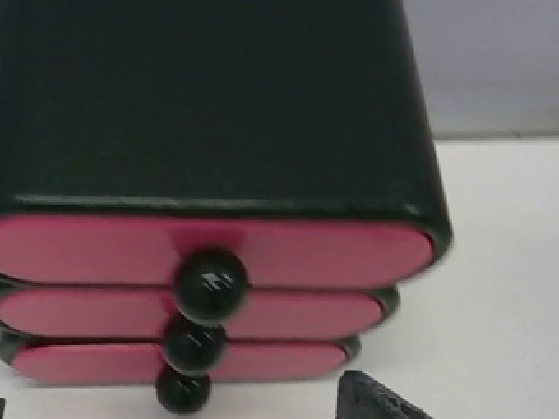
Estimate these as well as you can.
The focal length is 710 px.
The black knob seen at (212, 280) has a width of 28 millimetres.
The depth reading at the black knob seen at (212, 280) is 267 millimetres.
